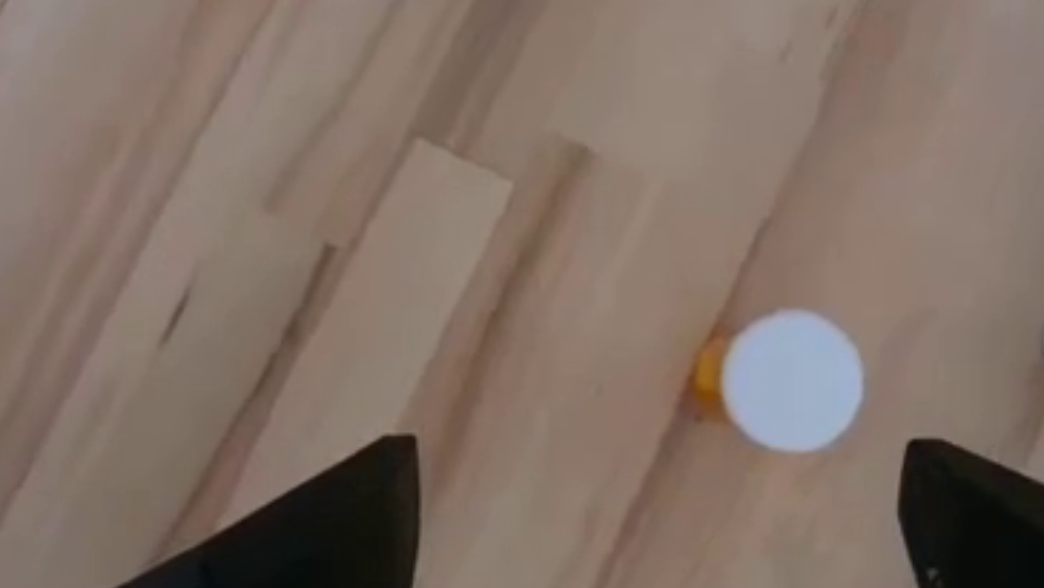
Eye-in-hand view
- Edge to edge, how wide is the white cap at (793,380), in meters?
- 0.046 metres
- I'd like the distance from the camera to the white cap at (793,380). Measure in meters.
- 0.295 metres
